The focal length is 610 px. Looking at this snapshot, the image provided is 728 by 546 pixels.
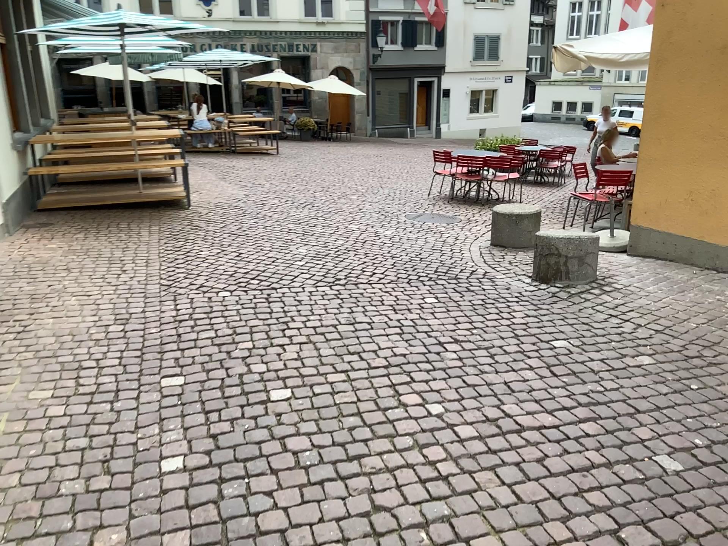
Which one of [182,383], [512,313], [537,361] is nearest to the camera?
[182,383]

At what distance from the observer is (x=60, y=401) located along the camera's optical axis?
291 centimetres

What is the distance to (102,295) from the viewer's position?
4.42 metres

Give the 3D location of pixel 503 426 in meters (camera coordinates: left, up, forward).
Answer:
(-0.65, -0.69, 2.72)

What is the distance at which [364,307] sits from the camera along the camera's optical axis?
4.22 meters

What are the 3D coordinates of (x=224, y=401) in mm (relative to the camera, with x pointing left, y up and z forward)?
(646, -619, 2934)

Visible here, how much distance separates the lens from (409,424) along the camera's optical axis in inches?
108

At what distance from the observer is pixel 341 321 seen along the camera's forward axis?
156 inches

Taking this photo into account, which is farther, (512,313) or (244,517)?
(512,313)

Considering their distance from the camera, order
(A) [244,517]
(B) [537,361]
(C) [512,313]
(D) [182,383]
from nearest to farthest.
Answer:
1. (A) [244,517]
2. (D) [182,383]
3. (B) [537,361]
4. (C) [512,313]

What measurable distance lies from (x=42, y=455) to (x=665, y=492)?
2.47m

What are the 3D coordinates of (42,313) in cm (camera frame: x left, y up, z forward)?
(215, -27, 413)

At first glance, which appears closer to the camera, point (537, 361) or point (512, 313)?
point (537, 361)

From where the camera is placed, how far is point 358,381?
3143mm

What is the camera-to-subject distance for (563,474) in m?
2.37

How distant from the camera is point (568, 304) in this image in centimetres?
443

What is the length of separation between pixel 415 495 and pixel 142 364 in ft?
5.86

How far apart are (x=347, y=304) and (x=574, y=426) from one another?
1.93 m

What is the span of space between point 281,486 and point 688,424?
1.86 m

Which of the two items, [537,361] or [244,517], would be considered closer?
[244,517]

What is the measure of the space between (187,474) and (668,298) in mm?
3782

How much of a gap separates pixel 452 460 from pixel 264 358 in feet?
4.38

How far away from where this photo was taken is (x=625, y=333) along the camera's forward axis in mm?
3855
